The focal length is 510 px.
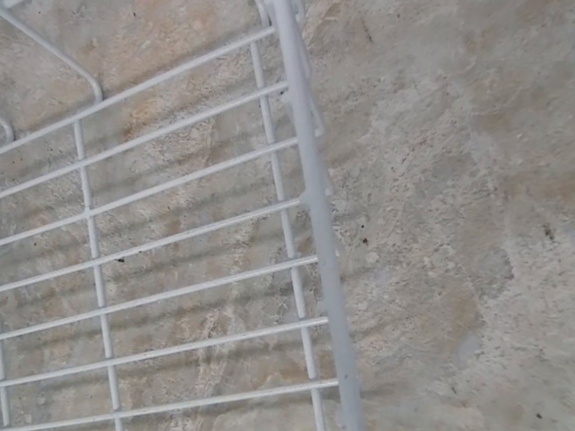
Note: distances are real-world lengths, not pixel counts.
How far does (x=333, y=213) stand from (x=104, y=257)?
0.14m

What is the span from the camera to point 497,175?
0.22m

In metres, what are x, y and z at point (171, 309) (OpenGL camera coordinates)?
(-0.064, -0.050, -0.281)

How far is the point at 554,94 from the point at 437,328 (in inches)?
4.09

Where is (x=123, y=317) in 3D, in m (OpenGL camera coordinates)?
(-0.095, -0.057, -0.294)

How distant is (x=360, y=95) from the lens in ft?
0.82

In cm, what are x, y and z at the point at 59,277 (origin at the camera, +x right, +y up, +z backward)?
(-13.9, -3.8, -31.7)

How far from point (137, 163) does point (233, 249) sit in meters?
0.08

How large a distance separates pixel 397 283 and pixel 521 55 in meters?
0.10

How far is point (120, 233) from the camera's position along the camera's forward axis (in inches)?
11.88

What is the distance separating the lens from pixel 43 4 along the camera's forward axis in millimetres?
348

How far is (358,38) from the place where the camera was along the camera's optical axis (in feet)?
0.84

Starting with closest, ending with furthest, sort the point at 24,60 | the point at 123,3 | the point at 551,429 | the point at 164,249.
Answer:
1. the point at 551,429
2. the point at 164,249
3. the point at 123,3
4. the point at 24,60

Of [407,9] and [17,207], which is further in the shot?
[17,207]

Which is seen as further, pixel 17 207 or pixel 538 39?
pixel 17 207

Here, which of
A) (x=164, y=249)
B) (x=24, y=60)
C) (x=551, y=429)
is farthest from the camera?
(x=24, y=60)

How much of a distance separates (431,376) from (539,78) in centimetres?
12.8

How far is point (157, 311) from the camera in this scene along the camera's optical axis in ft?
0.93

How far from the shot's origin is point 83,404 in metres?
0.30

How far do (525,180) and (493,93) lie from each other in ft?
0.13

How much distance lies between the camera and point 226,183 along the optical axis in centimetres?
27.6

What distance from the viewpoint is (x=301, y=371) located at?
0.24 meters

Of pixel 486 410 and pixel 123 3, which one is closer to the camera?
pixel 486 410
